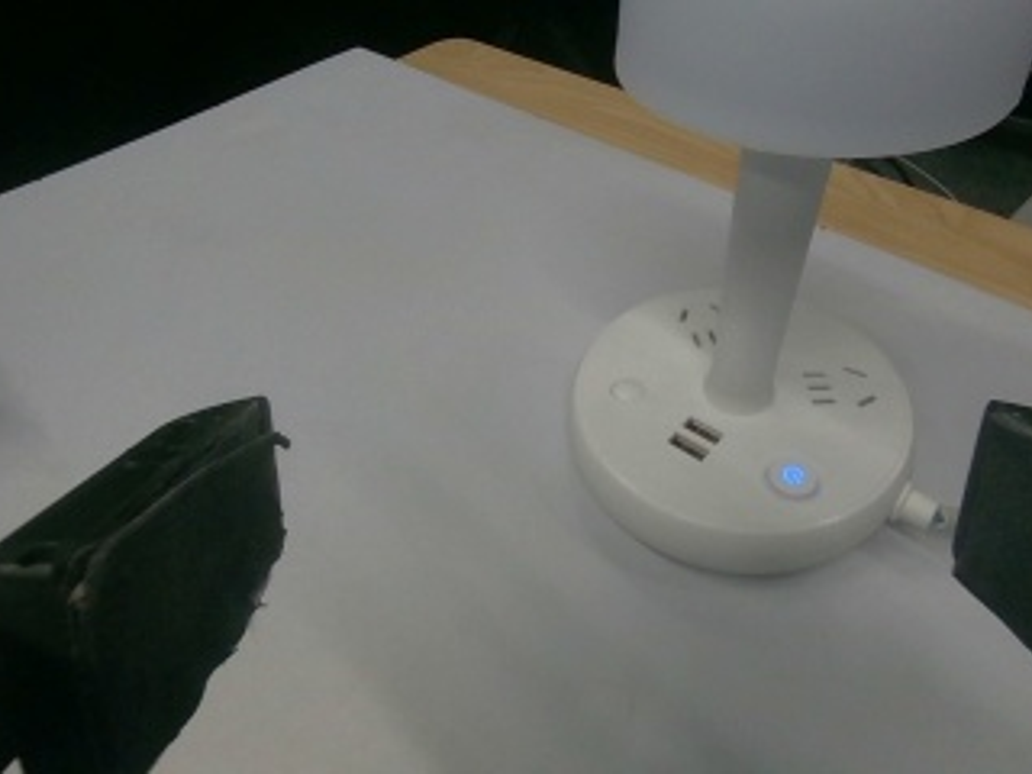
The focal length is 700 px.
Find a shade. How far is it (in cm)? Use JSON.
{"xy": [836, 79], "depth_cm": 13.2}
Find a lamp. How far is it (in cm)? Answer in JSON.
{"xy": [743, 427], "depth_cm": 23.3}
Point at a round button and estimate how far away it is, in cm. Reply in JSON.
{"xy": [794, 478], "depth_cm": 21.7}
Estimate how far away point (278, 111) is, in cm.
47.9
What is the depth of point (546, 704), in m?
0.205
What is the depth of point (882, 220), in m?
0.392
